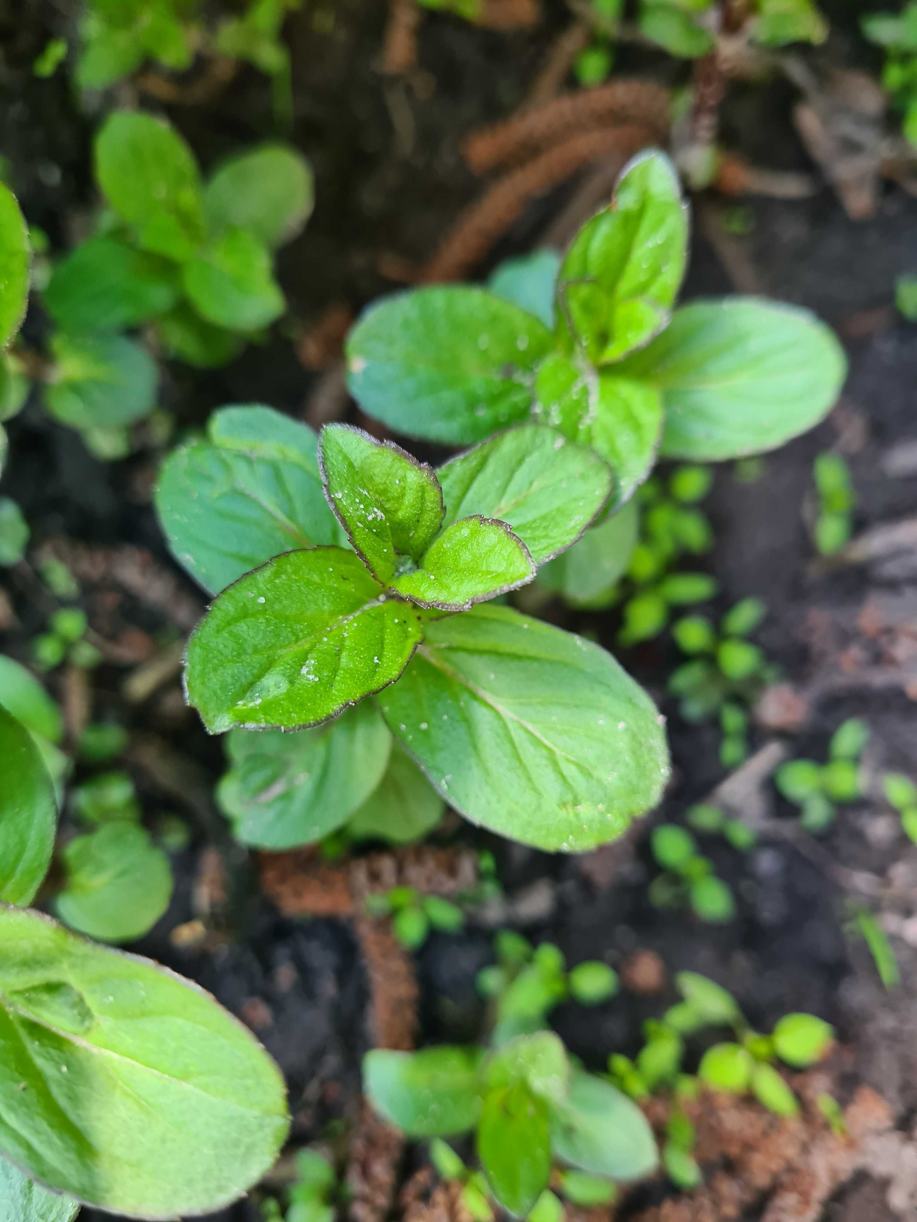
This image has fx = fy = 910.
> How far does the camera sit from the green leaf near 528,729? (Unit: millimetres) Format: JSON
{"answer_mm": 100}
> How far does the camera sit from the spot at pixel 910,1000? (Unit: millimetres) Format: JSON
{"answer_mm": 149}
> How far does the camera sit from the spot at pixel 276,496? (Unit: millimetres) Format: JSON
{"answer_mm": 107}
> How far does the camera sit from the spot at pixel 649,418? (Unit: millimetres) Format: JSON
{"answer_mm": 113}
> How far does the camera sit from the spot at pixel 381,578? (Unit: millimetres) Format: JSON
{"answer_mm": 100}
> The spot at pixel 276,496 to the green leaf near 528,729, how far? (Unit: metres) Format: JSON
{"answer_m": 0.040}
